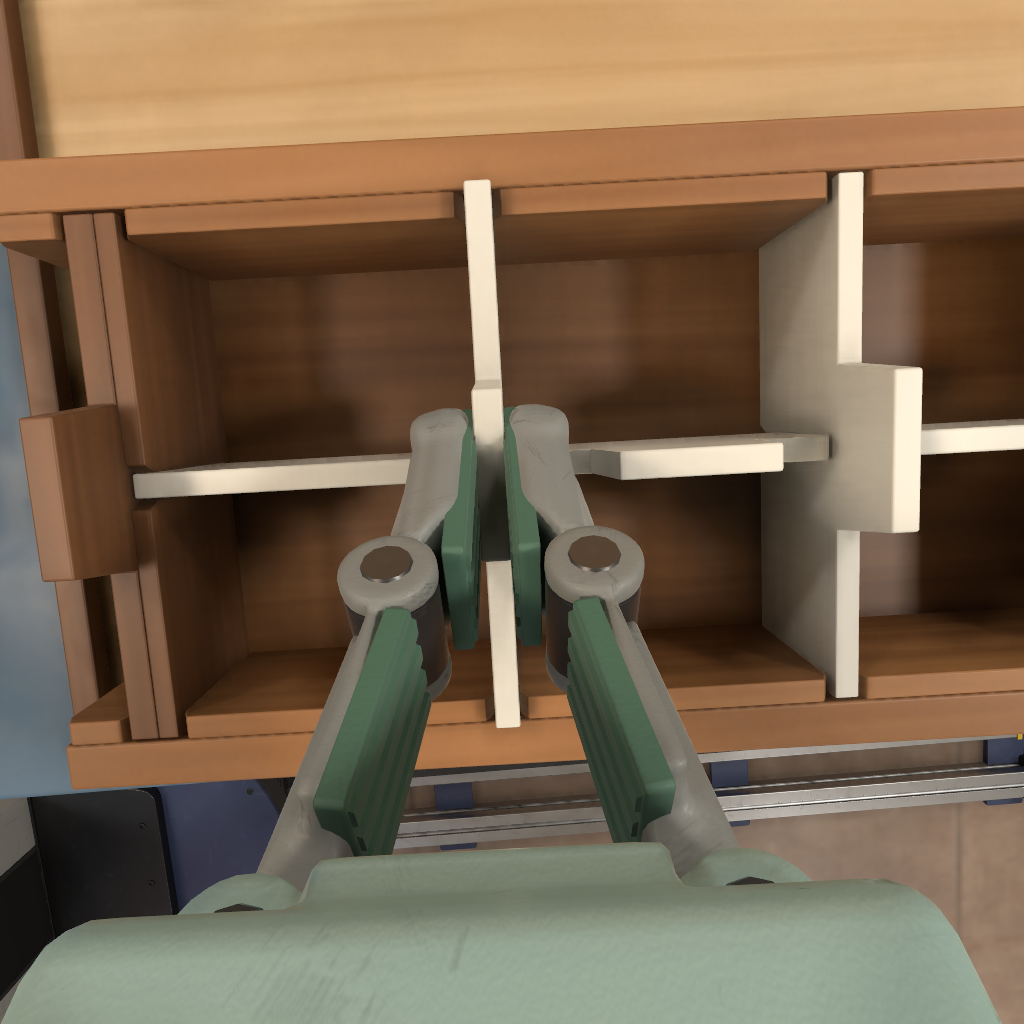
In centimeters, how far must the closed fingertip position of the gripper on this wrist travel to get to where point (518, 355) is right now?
8.7

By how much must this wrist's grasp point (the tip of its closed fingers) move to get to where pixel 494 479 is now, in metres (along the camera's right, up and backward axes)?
(0.000, 0.003, 0.002)

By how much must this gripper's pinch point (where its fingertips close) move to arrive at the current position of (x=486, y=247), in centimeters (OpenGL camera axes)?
(-0.2, 5.5, -1.5)

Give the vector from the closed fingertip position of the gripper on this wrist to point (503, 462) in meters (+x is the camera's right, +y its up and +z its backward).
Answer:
(0.002, 0.006, 0.003)

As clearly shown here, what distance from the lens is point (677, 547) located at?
0.22 metres

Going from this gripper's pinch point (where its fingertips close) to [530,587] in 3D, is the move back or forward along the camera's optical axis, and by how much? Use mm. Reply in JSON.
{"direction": "back", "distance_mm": 25}

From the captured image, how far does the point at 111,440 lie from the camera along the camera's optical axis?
15.9cm

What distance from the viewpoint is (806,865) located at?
1.14 meters

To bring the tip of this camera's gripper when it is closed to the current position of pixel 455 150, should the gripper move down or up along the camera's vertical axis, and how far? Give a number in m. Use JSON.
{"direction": "up", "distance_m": 0.079}

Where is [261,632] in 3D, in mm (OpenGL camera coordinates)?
(-81, -39, -220)

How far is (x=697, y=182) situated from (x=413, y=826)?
1.10 meters

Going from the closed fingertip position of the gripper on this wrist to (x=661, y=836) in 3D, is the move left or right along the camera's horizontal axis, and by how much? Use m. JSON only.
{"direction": "right", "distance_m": 0.021}

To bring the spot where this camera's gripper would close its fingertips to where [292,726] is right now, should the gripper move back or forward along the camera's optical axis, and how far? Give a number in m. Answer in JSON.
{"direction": "forward", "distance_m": 0.036}

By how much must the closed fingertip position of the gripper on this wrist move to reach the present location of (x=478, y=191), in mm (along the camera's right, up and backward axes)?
(-4, 67, -14)

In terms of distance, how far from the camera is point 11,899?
790 mm

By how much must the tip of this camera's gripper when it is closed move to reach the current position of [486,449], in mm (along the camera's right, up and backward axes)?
(-1, 9, 3)

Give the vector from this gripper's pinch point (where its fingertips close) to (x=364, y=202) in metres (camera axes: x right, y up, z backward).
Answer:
(-0.030, 0.068, -0.020)

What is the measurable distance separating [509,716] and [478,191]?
0.397 ft

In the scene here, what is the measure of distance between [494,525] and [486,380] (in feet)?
0.12

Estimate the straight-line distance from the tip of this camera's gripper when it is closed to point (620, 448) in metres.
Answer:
0.04
